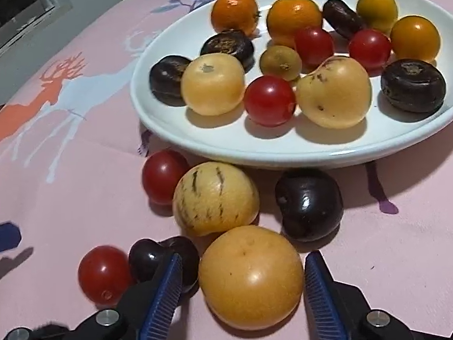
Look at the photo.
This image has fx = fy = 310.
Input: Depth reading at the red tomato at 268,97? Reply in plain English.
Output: 16.9 centimetres or so.
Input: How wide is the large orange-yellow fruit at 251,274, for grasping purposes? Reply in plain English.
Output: 4.0 centimetres
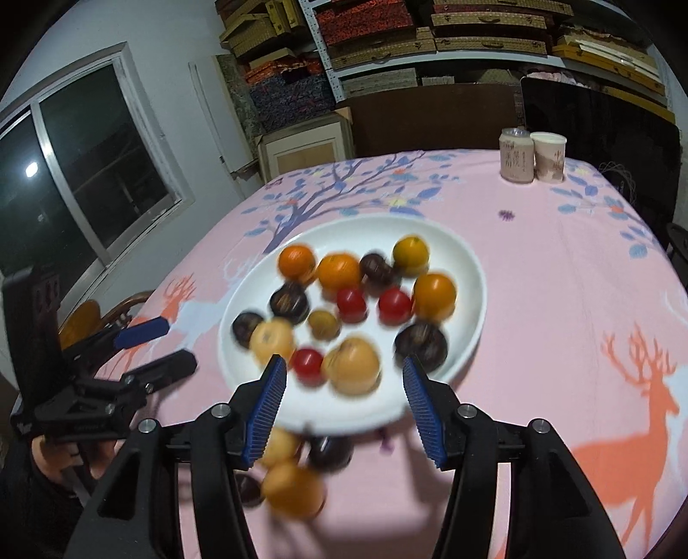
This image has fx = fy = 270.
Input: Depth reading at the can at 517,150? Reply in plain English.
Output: 32.5 centimetres or so.
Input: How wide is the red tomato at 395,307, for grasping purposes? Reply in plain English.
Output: 2.9 centimetres
